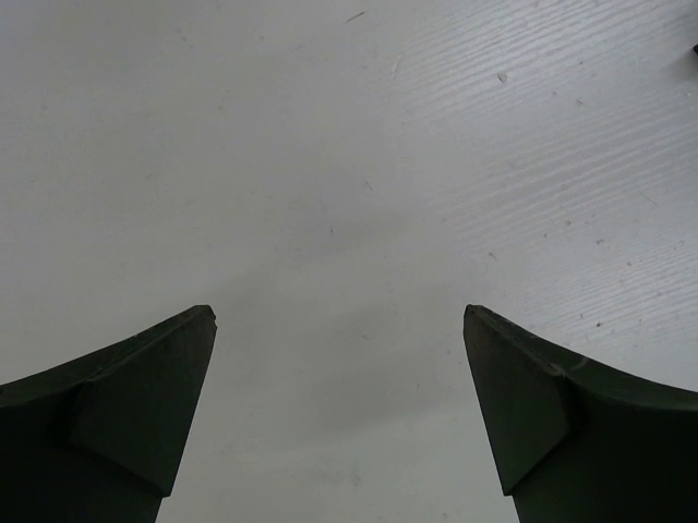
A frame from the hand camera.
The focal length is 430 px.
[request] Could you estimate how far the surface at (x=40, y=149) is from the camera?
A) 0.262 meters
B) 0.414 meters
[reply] A
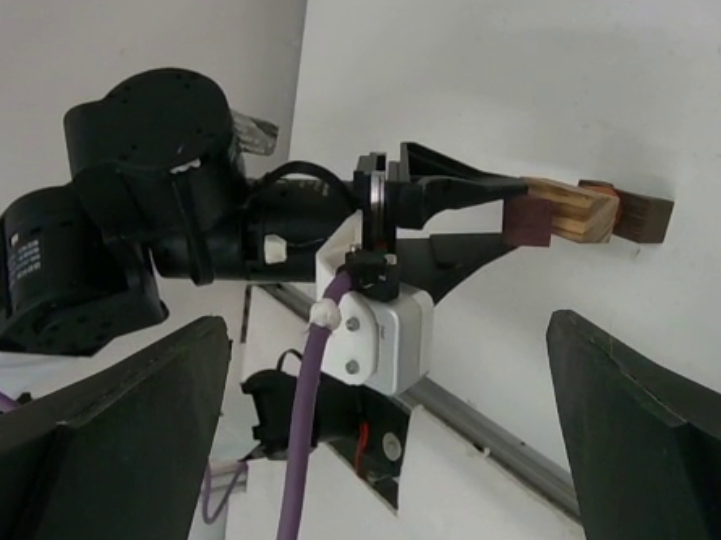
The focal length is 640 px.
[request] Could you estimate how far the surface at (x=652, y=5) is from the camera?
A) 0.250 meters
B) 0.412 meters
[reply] B
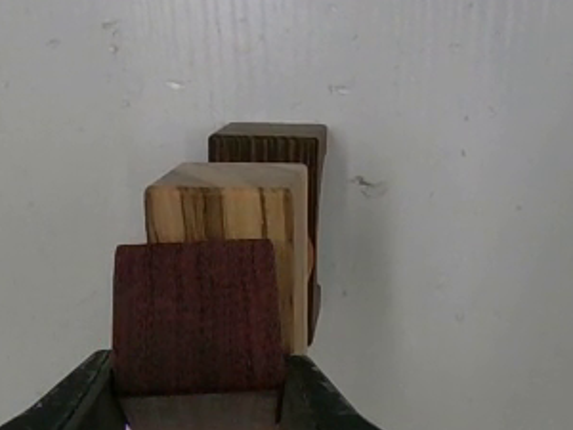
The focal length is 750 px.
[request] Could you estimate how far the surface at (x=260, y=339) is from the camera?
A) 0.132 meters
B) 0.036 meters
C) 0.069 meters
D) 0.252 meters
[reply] A
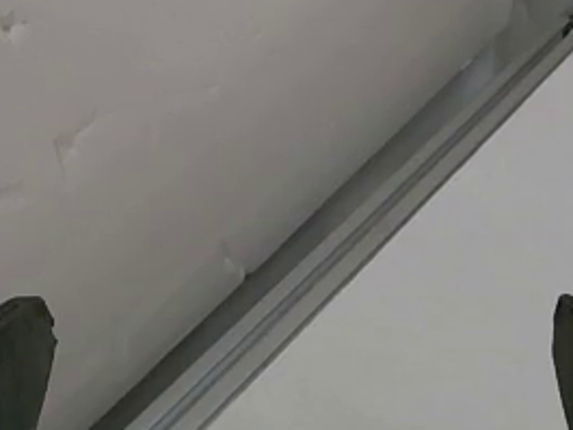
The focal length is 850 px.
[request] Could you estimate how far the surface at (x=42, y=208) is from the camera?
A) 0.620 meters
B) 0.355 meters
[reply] B
